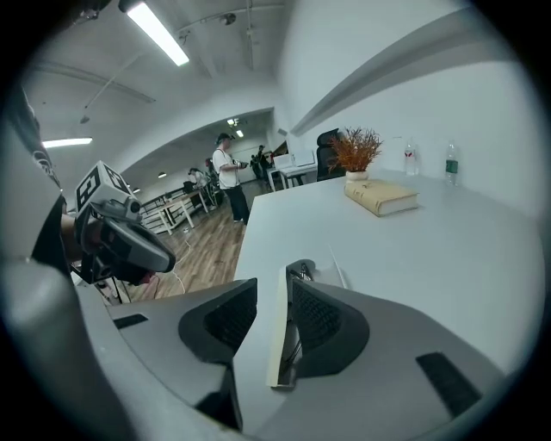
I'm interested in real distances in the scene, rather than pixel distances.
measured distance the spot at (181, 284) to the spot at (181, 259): 0.60 metres.
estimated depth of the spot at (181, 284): 1.22 metres.
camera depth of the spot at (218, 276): 1.28 metres.
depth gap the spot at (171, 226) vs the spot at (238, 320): 3.07 metres.
